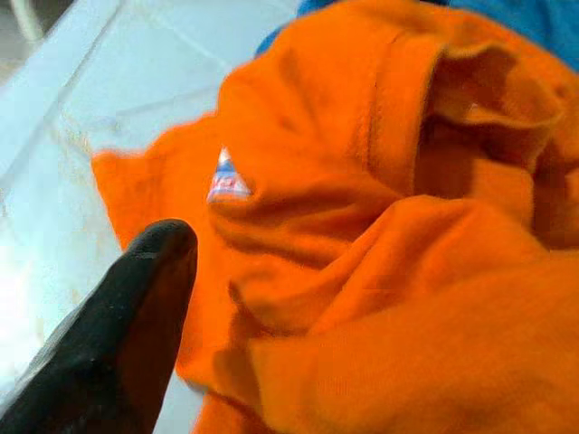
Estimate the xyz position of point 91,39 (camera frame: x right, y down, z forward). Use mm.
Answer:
(-127, -113, 232)

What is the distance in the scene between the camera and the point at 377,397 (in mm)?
65

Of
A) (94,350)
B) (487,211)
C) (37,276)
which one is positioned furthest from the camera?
(37,276)

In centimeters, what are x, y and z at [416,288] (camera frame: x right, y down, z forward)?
(2.7, 1.6, 8.0)

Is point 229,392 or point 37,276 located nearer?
point 229,392

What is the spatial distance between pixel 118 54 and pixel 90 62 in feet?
0.061

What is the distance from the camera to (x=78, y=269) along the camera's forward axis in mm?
145

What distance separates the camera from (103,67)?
0.716 ft

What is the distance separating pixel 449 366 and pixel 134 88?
21.6cm

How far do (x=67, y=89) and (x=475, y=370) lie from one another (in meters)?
0.228

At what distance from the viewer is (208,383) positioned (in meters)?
0.108

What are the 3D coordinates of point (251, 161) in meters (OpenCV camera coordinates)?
(-0.012, -0.016, 0.105)

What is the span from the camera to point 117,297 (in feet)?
0.212

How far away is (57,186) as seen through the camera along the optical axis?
0.549 feet

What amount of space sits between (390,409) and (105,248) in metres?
0.131

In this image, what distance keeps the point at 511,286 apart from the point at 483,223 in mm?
16

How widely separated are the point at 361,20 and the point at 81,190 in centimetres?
14.0

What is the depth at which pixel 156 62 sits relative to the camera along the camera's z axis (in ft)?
0.762

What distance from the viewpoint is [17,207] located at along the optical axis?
6.24 inches

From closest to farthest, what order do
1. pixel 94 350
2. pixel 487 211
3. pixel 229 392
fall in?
1. pixel 94 350
2. pixel 487 211
3. pixel 229 392

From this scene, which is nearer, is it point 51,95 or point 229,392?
point 229,392

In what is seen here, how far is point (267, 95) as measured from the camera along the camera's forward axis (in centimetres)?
11.7

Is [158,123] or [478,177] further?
[158,123]
